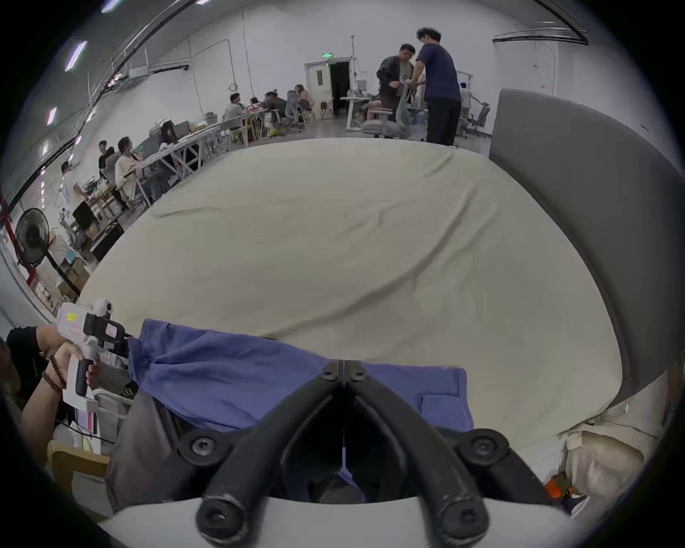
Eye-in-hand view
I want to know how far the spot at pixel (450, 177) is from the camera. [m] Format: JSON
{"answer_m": 0.649}
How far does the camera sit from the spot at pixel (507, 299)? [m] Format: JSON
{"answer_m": 0.298}
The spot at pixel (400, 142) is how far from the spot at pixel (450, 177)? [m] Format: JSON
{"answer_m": 0.561}
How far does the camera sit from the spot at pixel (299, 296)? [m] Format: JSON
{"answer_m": 0.334}
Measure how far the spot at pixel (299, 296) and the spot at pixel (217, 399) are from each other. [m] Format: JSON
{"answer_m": 0.212}
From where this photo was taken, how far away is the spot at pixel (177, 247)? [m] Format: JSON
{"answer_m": 0.467}
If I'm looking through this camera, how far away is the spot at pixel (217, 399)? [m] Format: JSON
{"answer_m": 0.215}
